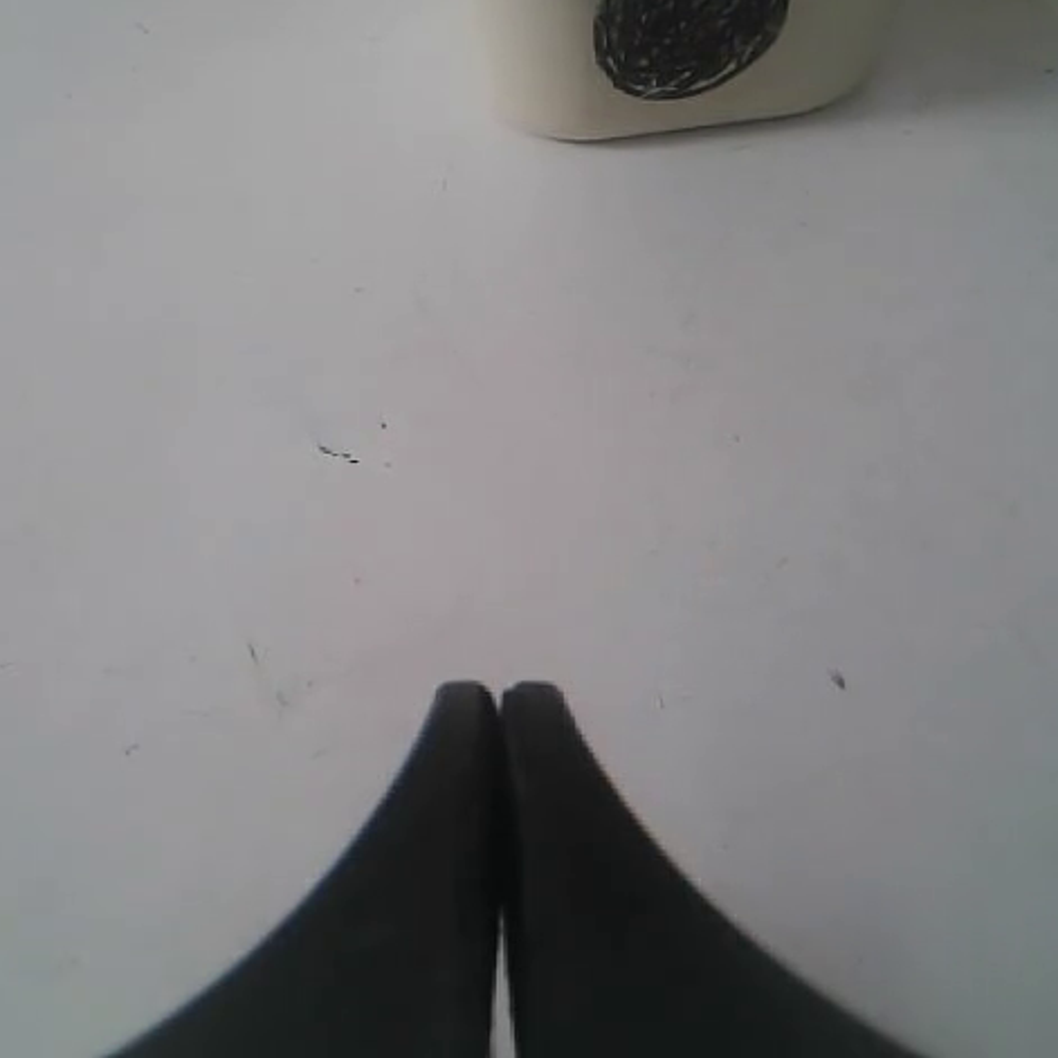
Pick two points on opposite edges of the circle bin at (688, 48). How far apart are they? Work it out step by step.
Physical span ~ 12.3 cm
Edges: (488, 59), (872, 59)
Span in pixels = 872 - 488 = 384 px
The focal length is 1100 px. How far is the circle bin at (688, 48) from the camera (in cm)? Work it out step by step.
Distance from the camera = focal length * physical span / span in pixels = 1100 * 12.3 / 384 = 35.2 cm
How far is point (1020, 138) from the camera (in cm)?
37.7
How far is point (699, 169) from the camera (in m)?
0.380
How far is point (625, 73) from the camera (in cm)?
34.2
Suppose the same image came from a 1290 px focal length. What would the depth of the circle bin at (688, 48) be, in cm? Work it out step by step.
Distance from the camera = focal length * physical span / span in pixels = 1290 * 12.3 / 384 = 41.3 cm
